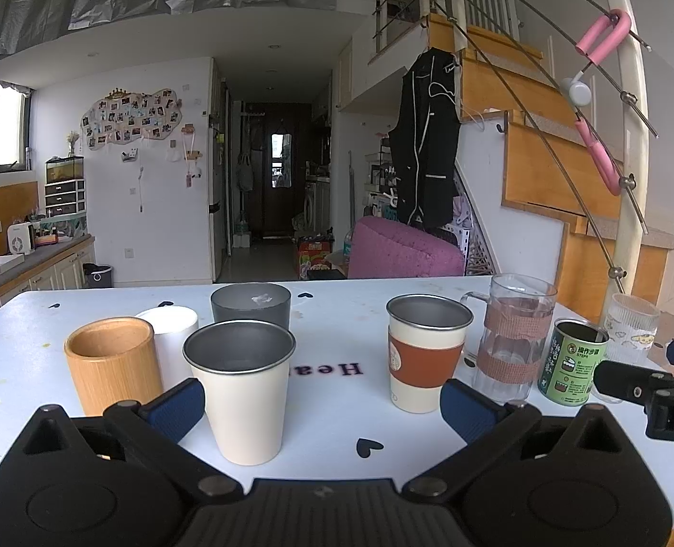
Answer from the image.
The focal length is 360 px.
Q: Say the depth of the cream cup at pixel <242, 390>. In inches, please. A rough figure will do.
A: Its depth is about 9 inches.
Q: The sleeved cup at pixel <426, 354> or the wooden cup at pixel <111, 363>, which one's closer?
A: The wooden cup is closer.
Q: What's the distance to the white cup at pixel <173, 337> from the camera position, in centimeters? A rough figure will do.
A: I'd estimate 27 centimeters.
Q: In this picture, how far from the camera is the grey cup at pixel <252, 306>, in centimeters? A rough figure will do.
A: 32 centimeters from the camera.
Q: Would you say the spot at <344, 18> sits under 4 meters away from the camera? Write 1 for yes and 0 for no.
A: 1
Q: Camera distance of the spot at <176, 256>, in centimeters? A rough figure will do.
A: About 282 centimeters from the camera.
